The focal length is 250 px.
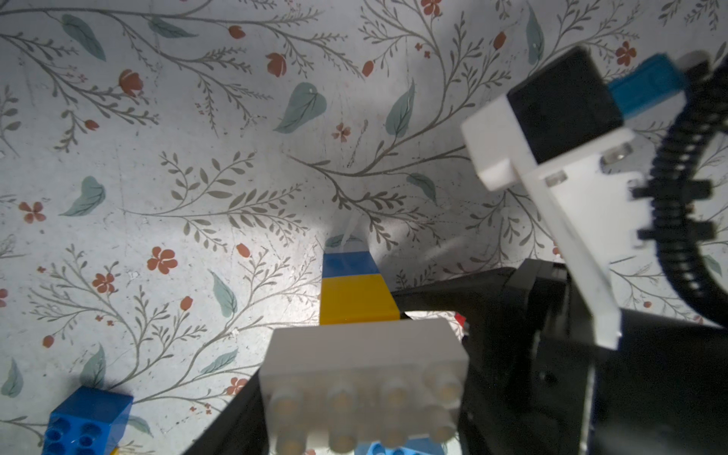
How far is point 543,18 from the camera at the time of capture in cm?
15.9

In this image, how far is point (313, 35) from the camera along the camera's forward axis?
0.144 m

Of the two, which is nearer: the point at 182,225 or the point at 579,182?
the point at 579,182

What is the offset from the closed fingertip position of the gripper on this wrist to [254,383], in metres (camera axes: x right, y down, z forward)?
(-0.033, -0.007, -0.019)

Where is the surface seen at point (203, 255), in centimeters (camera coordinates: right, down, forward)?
(-10.0, 1.6, 15.9)

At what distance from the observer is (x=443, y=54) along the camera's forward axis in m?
0.155

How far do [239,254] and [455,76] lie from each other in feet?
0.564

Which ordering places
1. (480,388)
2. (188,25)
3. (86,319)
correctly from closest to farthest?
(480,388)
(188,25)
(86,319)

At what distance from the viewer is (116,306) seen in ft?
0.518

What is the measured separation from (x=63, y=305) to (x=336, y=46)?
219 mm

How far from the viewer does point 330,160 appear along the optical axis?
15.8 centimetres

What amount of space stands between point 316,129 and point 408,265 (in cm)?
10.3

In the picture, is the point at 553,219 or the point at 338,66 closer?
the point at 553,219

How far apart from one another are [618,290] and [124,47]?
36.9 centimetres

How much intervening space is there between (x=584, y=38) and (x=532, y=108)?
0.455 feet

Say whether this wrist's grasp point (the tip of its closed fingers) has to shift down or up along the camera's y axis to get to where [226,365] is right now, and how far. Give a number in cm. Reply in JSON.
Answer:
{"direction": "down", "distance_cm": 3.8}

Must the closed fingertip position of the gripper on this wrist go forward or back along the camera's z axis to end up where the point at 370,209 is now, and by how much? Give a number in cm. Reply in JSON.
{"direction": "forward", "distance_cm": 7.2}

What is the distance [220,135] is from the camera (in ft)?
0.483

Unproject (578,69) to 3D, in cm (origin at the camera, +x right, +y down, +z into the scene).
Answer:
(6.8, -4.7, 8.0)

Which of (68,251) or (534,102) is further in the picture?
(68,251)

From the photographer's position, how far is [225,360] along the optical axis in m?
0.174

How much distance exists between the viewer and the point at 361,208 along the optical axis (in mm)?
167

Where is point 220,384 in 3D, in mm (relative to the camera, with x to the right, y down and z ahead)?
(-100, 102, 177)

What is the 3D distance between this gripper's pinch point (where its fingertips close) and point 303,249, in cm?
8.9

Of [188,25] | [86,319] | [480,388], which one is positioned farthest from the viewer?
[86,319]

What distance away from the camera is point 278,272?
0.168 m

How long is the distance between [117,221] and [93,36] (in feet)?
0.297
